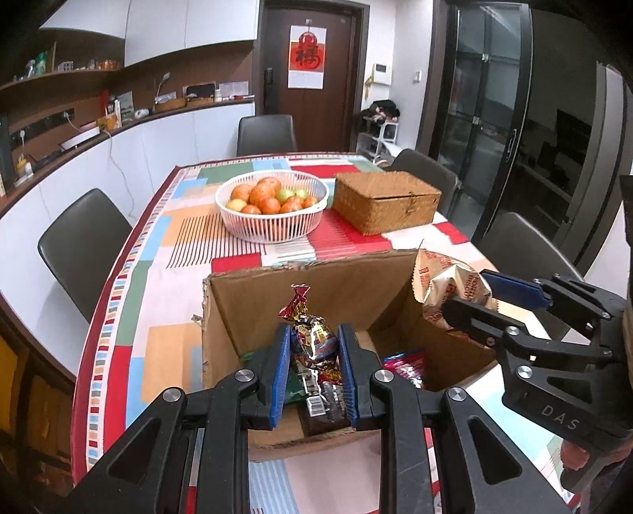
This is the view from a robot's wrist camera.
Seen from the camera, the spot at (459, 113) lies at a depth of 48.6 in.
Of the spot at (416, 156) and the spot at (374, 318), the shallower in depth is the spot at (374, 318).
The spot at (113, 190) appears at a camera distance of 38.2 in.
Between the spot at (378, 273) and the spot at (154, 154), the lens is nearest to the spot at (378, 273).
Looking through the camera, the spot at (404, 221) is about 21.6 in away.
